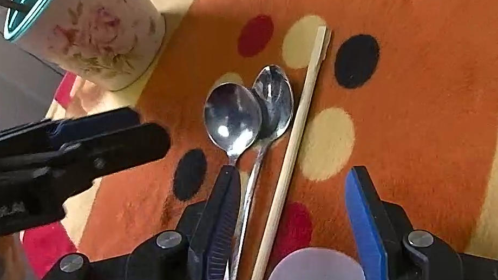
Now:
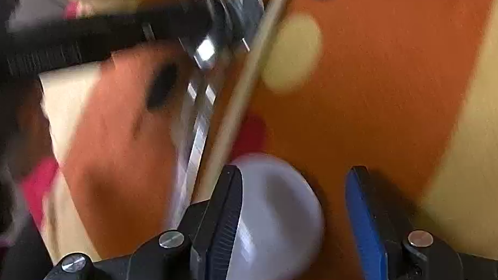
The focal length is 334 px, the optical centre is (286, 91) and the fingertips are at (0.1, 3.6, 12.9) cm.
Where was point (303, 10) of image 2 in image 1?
[333, 101]
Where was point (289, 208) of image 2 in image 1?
out of view
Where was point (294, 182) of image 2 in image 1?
[343, 265]
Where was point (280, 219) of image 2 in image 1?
out of view
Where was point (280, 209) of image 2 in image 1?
out of view
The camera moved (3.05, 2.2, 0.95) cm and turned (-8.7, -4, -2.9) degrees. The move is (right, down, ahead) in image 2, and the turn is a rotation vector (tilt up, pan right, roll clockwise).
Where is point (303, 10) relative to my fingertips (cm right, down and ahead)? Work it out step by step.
Same point in image 1: (333, 101)
Lens distortion: small
With the camera's turn undone = (333, 101) rotated by (8.7, 4, 2.9) degrees = (358, 53)
Disparity in x = 358 − 303 = 55 px
Pixels from centre = 358 − 286 = 72 px
Depth = (focal length × move right − pixels from centre × move ahead) / disparity = (334 × 3.05 − 72 × 0.95) / 55 = (1018.7 − 68.4) / 55 = 950.3 / 55 = 17.3 cm
Right of the camera = (x − centre x) × depth / focal length = (303 − 286) × 17.3 / 334 = 0.9 cm
Down from the camera = (y − centre y) × depth / focal length = (10 − 91) × 17.3 / 334 = -4.2 cm
From the fingertips = (right, down, depth) − fingertips = (0.9, -4.2, 17.3) − (0.1, 3.6, 12.9) = (0.8, -7.8, 4.4) cm
Between the fingers? no
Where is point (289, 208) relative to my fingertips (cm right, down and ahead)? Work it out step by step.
Same point in image 1: out of view, so can't triangulate
Depth ≈ 13.5 cm
Right of the camera ≈ 0.1 cm
Down from the camera ≈ 4.9 cm
From the fingertips = (right, down, depth) − fingertips = (0.1, 4.9, 13.5) − (0.1, 3.6, 12.9) = (0.0, 1.3, 0.6) cm
Between the fingers? maybe
